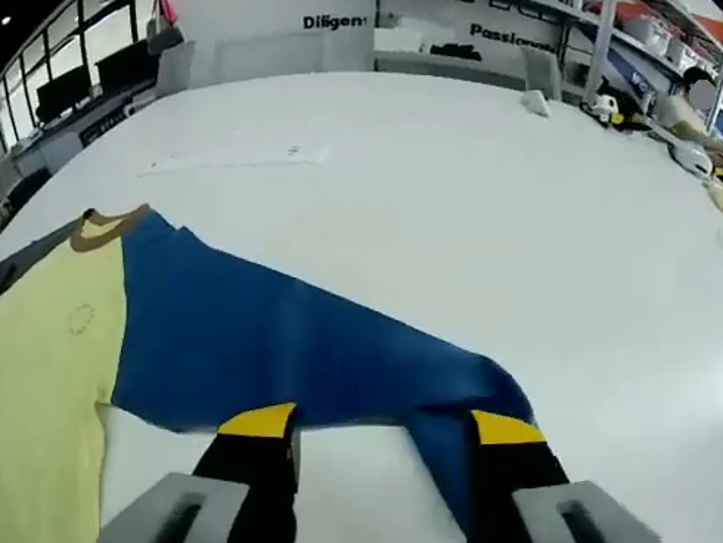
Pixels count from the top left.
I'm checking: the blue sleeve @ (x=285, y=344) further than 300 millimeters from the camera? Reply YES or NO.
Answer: NO
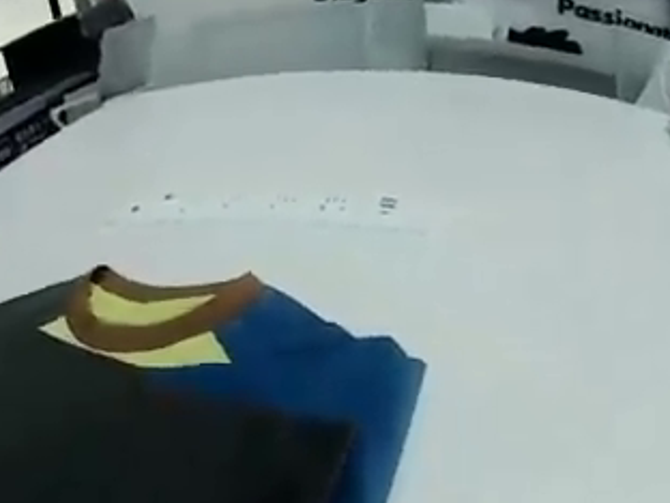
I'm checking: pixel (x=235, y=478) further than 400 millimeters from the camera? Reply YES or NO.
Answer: NO
